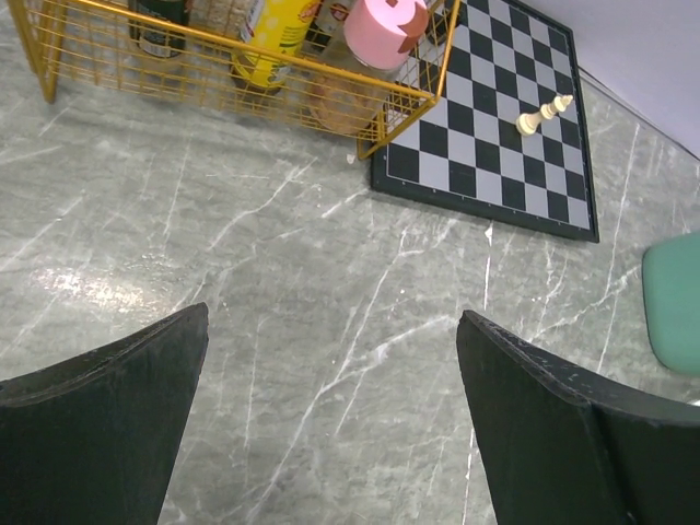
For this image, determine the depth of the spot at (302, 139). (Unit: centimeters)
Approx. 38.9 cm
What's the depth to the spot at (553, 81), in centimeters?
Approx. 54.8 cm
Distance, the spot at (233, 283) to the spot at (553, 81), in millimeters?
Approx. 484 mm
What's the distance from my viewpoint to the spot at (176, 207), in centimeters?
Approx. 32.9 cm
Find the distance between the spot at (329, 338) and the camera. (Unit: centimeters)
Approx. 36.2 cm
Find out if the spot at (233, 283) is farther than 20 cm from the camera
Yes
